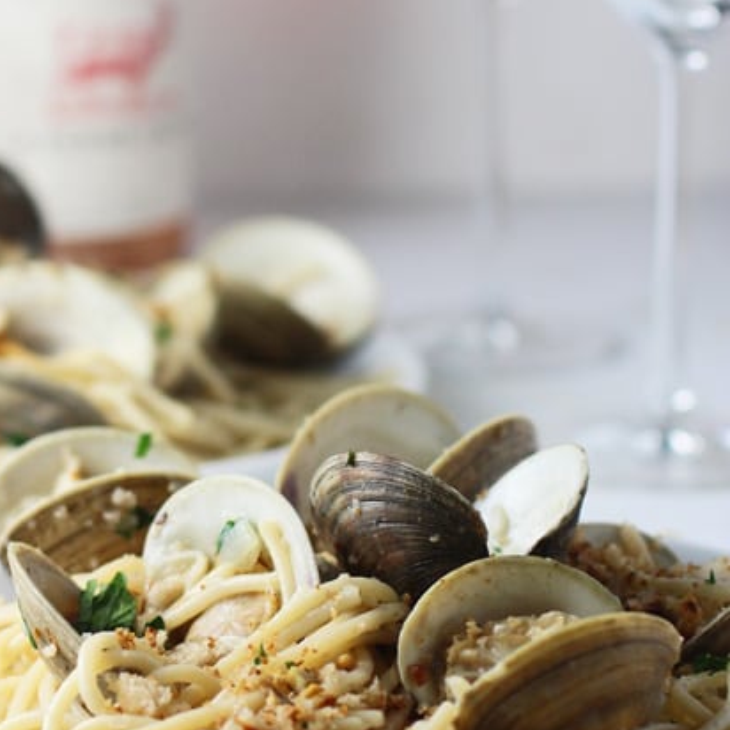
Okay, the clam at (537, 661) versus the wine glass stem at (667, 236): which one's closer to the camera?
Answer:
The clam.
For this image, is the grey clam shell at (394, 520) less than 1.9 metres away from the camera?
Answer:
Yes.
Which object, the wine glass base at (511, 346) or the spot at (514, 442), has more distance to the camera?
Answer:
The wine glass base at (511, 346).
please estimate depth for the spot at (121, 247)
Answer:
Around 1.41 metres.
distance from camera to the spot at (440, 94)?
Answer:
Around 1.60 metres.
From where this photo was taken, how far away is the spot at (431, 266)?
Answer:
Around 1.47 metres.
